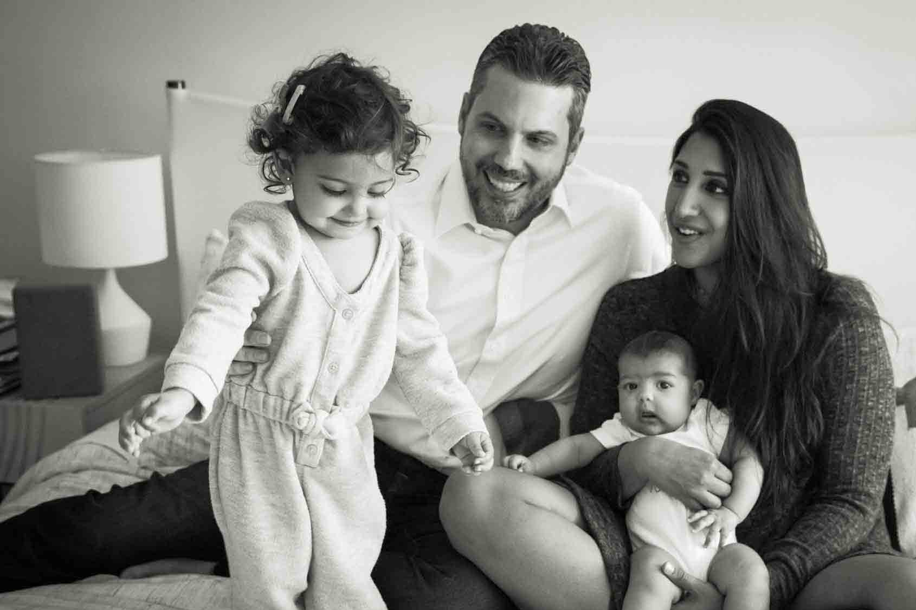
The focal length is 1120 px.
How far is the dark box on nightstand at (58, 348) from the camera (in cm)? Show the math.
Edge pixels: (58, 284), (58, 399)
Actual size ~ 26.2 cm
Size in the image = 399 - 284 = 115 px
Distance from the camera = focal length * actual size / size in the image = 1120 * 26.2 / 115 = 255.2 cm
